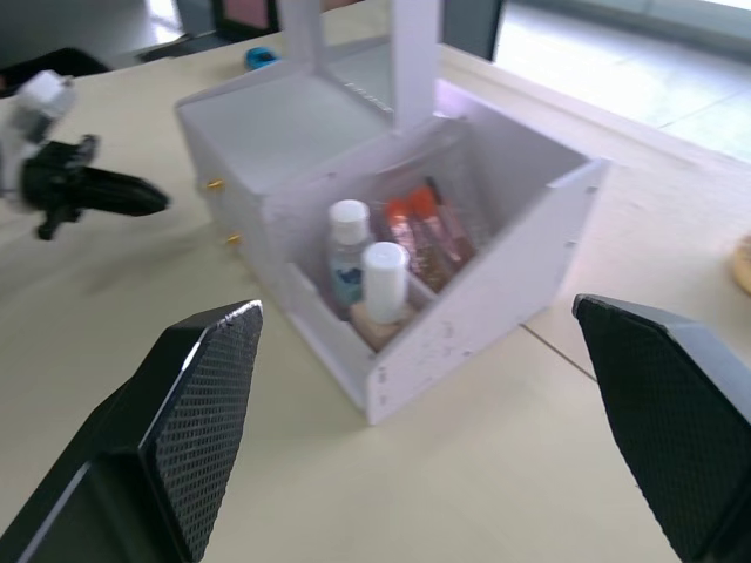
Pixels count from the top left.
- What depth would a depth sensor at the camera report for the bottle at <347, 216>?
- 30.9 cm.
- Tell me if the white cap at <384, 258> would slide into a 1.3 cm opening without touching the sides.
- No.
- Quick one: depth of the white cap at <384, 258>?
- 27.2 cm.
